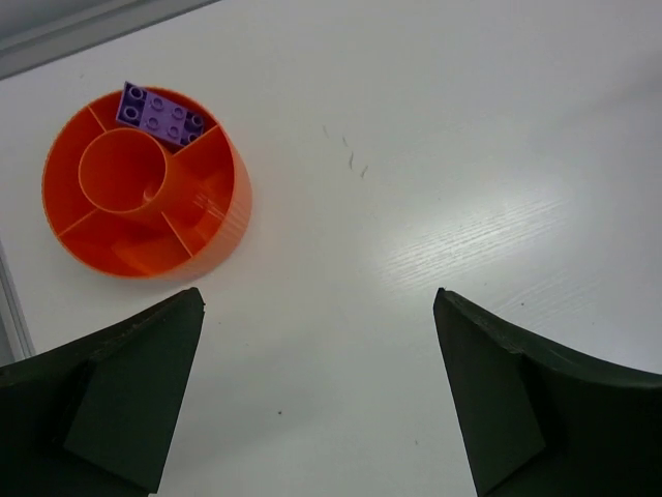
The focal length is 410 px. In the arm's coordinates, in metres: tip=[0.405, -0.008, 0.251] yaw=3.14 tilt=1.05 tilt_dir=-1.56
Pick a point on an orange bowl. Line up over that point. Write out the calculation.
Orange bowl: at (150, 209)
Spot straight below the gripper: (333, 313)
Gap right in the image ≈ -0.126 m
Gap up in the image ≈ 0.072 m
Image right, in the arm's axes = (cos(yaw), sin(yaw)) = (cos(3.14), sin(3.14)) = (-1.000, 0.002)
Image up, in the arm's axes = (-sin(yaw), cos(yaw)) = (-0.002, -1.000)
Move = gap right * image right + gap up * image up = -0.126 * (-1.000, 0.002) + 0.072 * (-0.002, -1.000) = (0.126, -0.072) m
New position = tip + move = (0.405, -0.008) + (0.126, -0.072) = (0.531, -0.080) m
Distance to move = sqrt(0.126^2 + (-0.072)^2) = 0.145 m
Already lined up (within 0.02 m)? 0.145 >= 0.02, so no
